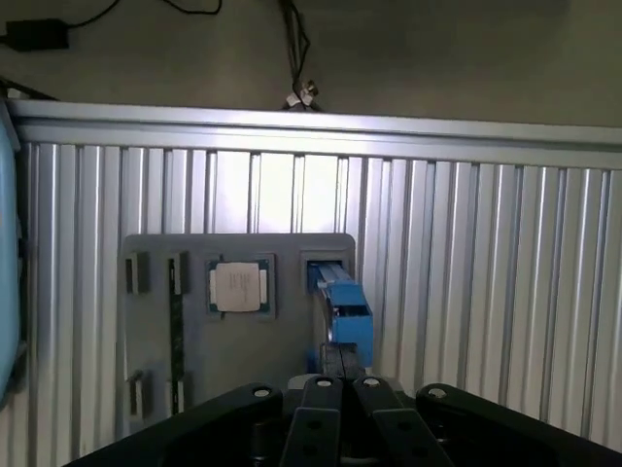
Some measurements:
Compute the depth of the point at (538, 251) in camera coordinates. around 34.7 cm
For this image, is the point at (25, 281) less than 82 cm away from the camera? yep
Work out how far the point at (580, 337) is from the camera's viewpoint. around 34.9 cm
Distance of the point at (451, 373) from the lens? around 35.0 cm
Length of the straight line joining the point at (25, 281) and the point at (580, 337)? around 51.0 cm
